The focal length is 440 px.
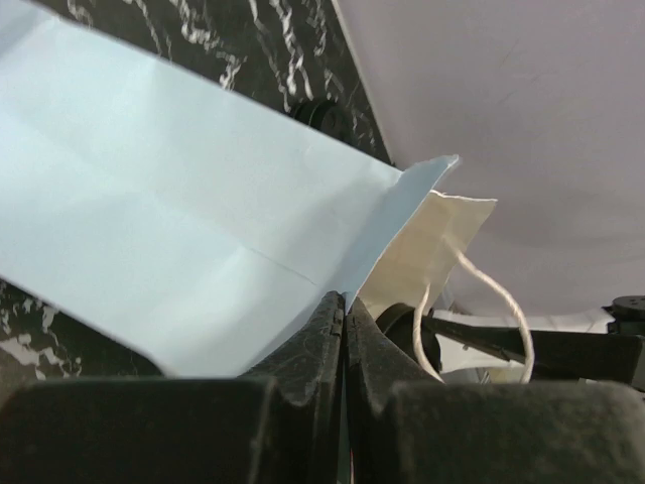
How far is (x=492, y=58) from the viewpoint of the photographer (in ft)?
1.853

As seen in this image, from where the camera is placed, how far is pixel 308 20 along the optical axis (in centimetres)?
56.2

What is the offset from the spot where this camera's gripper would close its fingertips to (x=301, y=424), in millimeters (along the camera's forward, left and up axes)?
(-102, 9, -1)

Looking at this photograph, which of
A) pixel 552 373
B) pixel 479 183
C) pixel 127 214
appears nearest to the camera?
pixel 552 373

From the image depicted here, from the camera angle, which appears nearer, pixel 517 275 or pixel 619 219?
pixel 619 219

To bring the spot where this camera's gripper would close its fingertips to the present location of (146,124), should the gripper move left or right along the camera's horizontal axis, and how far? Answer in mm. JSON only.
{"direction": "left", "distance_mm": 104}

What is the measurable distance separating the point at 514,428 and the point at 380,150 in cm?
67.6

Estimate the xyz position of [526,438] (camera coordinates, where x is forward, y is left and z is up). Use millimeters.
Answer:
(30, -14, -14)

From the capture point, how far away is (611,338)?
0.188 metres

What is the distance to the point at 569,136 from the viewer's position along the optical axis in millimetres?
564

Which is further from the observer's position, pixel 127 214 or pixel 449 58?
pixel 449 58

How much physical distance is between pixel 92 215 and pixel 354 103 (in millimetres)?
470

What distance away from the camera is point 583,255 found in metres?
0.653

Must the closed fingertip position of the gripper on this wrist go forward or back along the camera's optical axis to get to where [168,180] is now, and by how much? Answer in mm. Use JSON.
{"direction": "forward", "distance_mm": 88}

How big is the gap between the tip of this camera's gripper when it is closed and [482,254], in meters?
0.674

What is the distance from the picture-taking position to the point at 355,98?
635 mm

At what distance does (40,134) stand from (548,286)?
0.732 m

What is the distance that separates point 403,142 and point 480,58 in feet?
0.580

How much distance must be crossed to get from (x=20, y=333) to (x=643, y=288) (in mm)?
769

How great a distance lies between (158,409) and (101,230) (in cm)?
22.5

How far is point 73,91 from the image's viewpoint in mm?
255

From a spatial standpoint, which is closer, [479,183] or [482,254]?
[479,183]

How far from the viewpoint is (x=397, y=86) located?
2.183ft

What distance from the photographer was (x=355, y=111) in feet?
2.083

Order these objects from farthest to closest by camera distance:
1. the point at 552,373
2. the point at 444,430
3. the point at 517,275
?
the point at 517,275
the point at 552,373
the point at 444,430

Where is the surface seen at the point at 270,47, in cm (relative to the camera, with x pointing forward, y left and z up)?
(51.7, 6.0, 22.8)

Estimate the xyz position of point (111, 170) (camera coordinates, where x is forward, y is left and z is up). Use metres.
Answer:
(0.241, 0.113, 0.038)
